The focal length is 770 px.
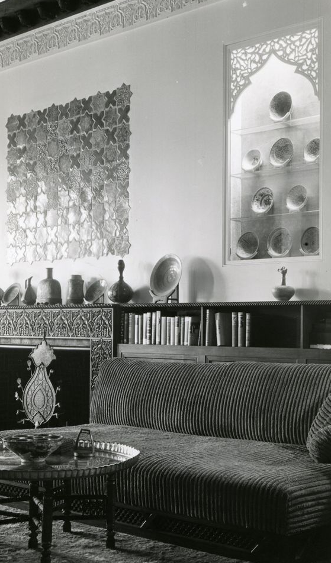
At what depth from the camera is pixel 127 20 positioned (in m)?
6.77

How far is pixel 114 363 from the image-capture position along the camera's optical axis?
5.73 meters

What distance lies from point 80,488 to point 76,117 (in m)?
3.92

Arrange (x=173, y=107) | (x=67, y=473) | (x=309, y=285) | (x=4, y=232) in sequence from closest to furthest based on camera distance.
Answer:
(x=67, y=473) → (x=309, y=285) → (x=173, y=107) → (x=4, y=232)

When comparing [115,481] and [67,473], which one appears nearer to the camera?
[67,473]

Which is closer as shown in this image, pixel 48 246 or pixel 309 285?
pixel 309 285

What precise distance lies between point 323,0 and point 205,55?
109 centimetres

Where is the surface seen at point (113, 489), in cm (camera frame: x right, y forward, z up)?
(-26, 389, -106)

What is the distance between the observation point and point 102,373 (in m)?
5.73

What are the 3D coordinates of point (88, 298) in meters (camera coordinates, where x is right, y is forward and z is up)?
(-0.68, 6.79, -0.15)

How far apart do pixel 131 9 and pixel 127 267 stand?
2265 mm

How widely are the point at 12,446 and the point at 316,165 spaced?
3.09m

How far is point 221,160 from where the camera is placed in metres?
5.98

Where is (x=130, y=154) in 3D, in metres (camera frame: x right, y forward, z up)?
(-0.30, 6.67, 1.11)

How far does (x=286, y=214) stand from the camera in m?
5.69

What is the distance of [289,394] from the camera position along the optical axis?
4517 millimetres

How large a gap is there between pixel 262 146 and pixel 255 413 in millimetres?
2220

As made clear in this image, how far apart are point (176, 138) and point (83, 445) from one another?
3164mm

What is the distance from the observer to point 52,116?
7.35 meters

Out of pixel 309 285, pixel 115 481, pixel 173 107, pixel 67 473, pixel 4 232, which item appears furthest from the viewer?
pixel 4 232

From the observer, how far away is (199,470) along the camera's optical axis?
380 centimetres

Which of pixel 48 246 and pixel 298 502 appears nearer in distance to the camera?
pixel 298 502

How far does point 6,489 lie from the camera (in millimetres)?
4799
